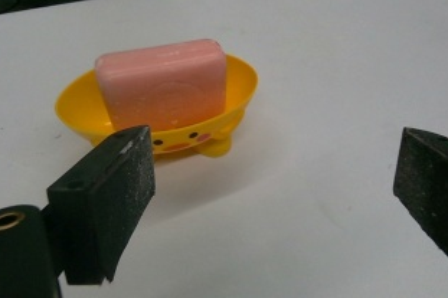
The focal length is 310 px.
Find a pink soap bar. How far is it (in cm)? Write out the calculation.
Location: (162, 81)
Edges: (103, 96), (224, 78)
Size in pixels = sqrt((224 - 103)^2 + (96 - 78)^2) = 122 px
Real size ≈ 7.2 cm
Distance = focal length * real size / size in pixels = 310 * 7.2 / 122 = 18.3 cm
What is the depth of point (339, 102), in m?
0.284
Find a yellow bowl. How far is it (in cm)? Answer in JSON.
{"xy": [203, 136], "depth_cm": 19.6}
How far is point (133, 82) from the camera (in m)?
0.178
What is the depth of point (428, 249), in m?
0.204
